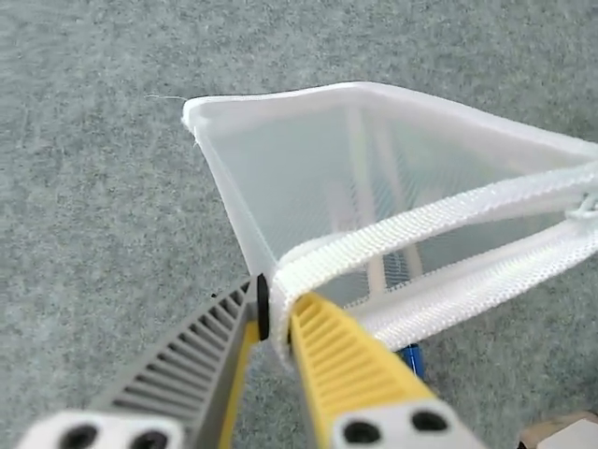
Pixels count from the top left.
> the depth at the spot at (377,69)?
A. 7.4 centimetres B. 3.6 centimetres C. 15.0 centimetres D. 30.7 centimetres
D.
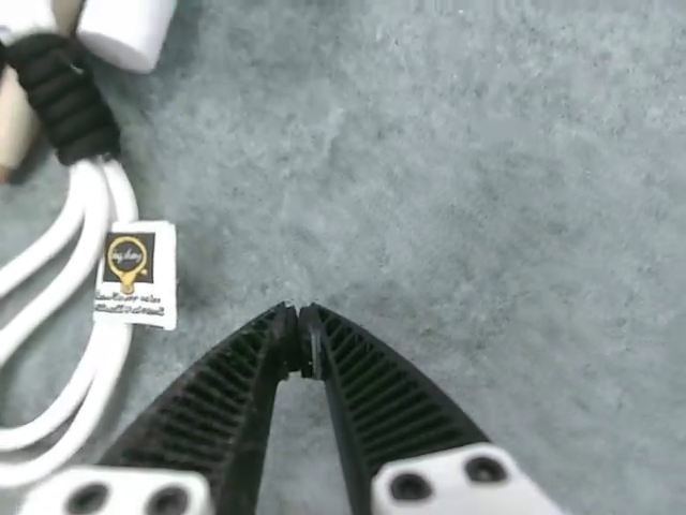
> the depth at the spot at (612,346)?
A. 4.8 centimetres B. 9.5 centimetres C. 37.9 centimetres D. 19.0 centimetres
D.
